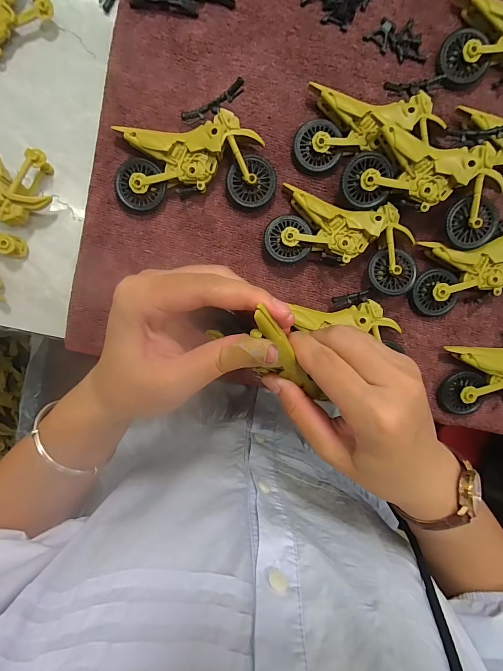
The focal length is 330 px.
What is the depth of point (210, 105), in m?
0.235
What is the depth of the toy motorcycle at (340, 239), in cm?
25.5
